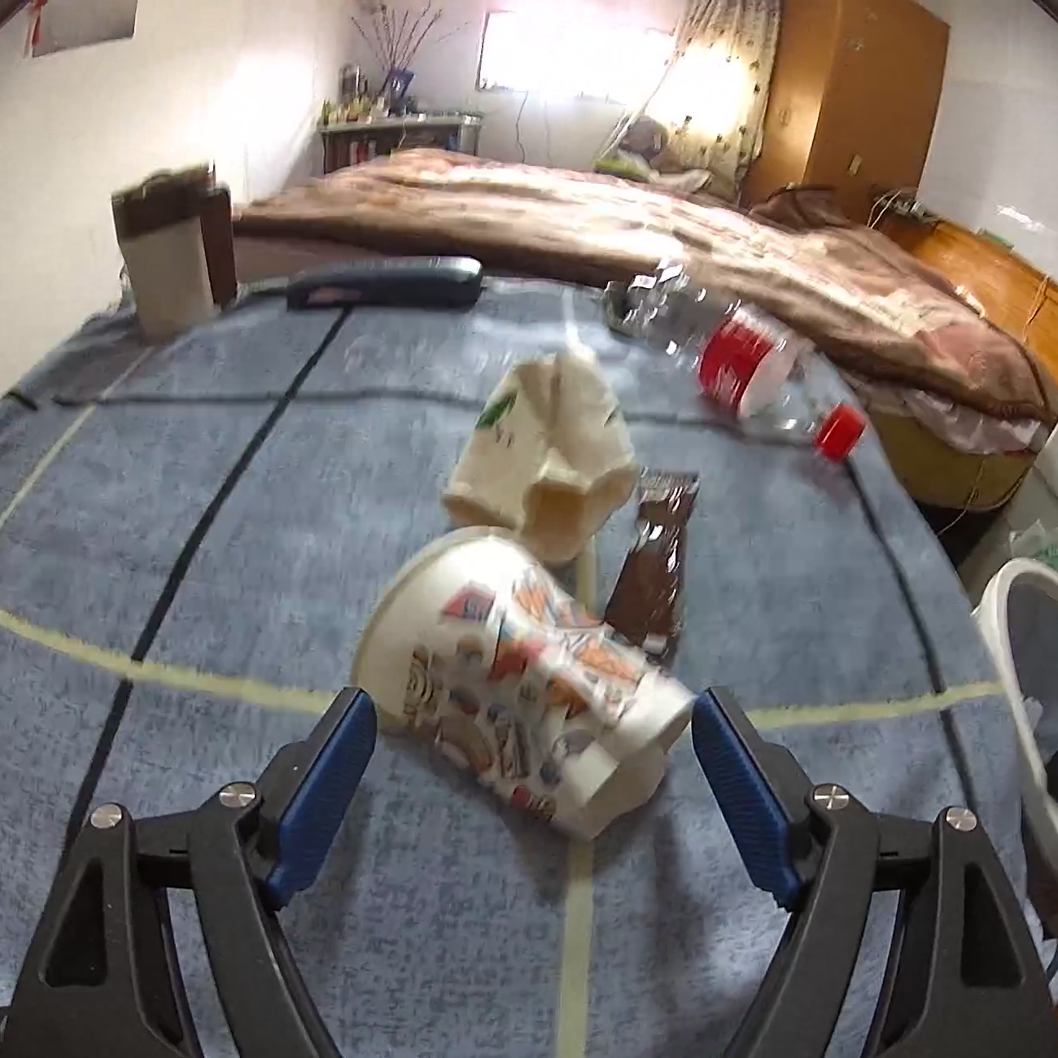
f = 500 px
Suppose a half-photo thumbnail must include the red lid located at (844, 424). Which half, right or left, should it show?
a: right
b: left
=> a
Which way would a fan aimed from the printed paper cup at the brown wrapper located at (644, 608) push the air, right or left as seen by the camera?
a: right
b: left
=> a
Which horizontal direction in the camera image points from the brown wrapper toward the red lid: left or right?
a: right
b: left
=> a
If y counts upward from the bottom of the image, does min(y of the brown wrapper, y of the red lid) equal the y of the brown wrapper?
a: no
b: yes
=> b
